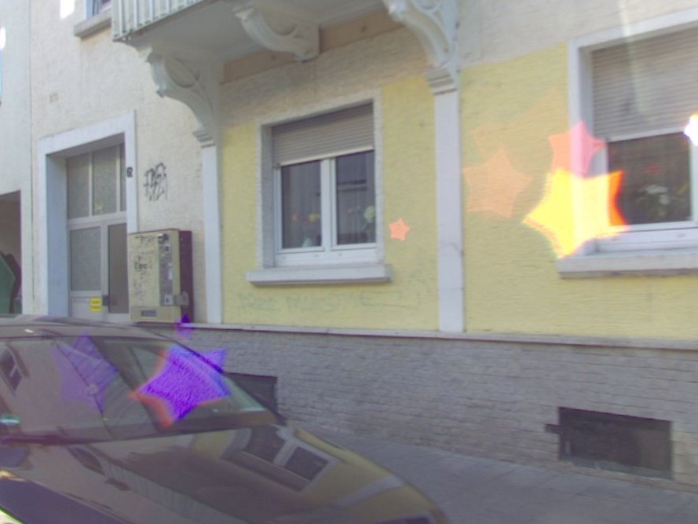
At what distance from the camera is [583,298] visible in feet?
18.9

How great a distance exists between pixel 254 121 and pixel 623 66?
3774mm

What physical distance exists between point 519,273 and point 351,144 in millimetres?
2182

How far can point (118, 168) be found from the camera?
1036 centimetres

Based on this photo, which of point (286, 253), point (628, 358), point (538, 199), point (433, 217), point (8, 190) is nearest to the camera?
point (628, 358)

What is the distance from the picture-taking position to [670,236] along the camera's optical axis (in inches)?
219

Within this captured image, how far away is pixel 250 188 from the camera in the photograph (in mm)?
8170

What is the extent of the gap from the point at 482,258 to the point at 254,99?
3.26 m

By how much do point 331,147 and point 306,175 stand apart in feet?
3.57

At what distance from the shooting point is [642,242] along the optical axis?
5710mm

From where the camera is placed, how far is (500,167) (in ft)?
20.4

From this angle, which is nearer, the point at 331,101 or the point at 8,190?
the point at 331,101

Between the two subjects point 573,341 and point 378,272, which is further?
point 378,272

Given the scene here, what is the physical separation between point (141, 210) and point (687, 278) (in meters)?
6.31

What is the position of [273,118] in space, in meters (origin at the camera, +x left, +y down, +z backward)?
(0.78, -1.42, -7.95)

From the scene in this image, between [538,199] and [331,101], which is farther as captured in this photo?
[331,101]

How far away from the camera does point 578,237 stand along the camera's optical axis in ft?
19.0

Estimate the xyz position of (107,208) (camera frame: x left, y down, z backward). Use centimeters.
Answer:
(335, -72, -1060)

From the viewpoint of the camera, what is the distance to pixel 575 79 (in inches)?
228

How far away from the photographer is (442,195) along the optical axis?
21.4 feet

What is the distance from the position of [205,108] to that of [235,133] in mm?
441

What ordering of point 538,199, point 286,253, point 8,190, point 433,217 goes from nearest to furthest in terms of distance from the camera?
point 538,199 < point 433,217 < point 286,253 < point 8,190

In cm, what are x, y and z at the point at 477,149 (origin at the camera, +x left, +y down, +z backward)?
(-101, -86, -633)
